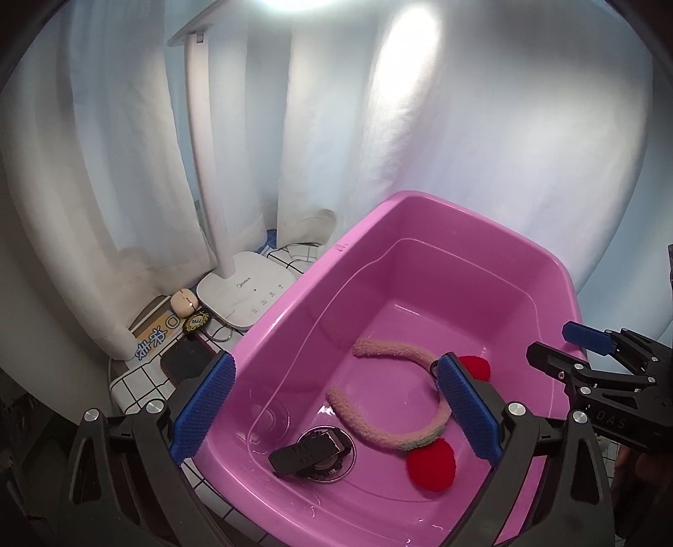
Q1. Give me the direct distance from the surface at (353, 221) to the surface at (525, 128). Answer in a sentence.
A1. Taking depth into account, the surface at (353, 221) and the surface at (525, 128) are 25.5 cm apart.

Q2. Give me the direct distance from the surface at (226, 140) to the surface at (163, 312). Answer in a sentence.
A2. Taking depth into account, the surface at (226, 140) and the surface at (163, 312) are 30.0 cm apart.

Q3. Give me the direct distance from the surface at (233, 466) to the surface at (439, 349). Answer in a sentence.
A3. Taking depth into account, the surface at (233, 466) and the surface at (439, 349) are 33.2 cm apart.

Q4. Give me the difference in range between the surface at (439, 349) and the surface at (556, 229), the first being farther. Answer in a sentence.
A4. The distance from the camera to the surface at (439, 349) exceeds that to the surface at (556, 229) by 13.2 cm.

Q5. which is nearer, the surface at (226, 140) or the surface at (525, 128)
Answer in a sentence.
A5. Of the surface at (226, 140) and the surface at (525, 128), the shallower in depth is the surface at (525, 128).

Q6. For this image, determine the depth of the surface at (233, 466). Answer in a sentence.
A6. From the look of it, the surface at (233, 466) is 10.4 cm from the camera.

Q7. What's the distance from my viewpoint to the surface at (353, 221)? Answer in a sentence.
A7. From the viewpoint of this photo, the surface at (353, 221) is 30.3 cm away.

